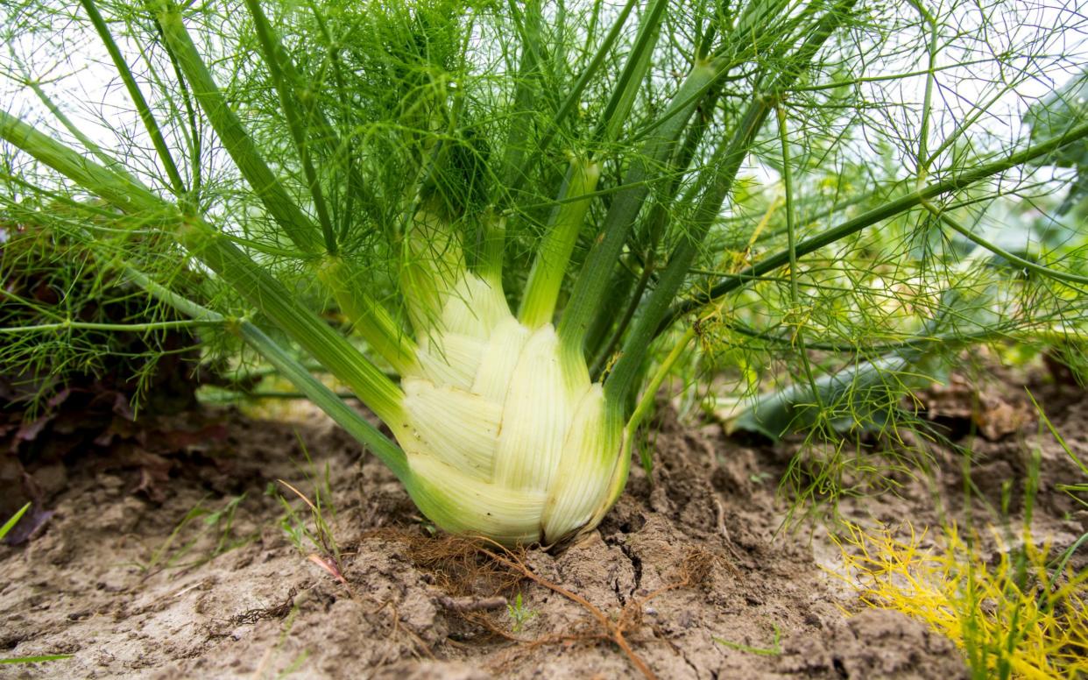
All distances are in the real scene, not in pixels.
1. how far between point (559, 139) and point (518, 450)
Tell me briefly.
Looks like 12.9 centimetres.
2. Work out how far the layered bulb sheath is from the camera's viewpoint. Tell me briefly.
Maybe 40.9 centimetres.
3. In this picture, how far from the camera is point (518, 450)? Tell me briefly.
Looks like 40.5 centimetres.
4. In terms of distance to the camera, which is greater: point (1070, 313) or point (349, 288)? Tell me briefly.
Point (1070, 313), it's more distant.
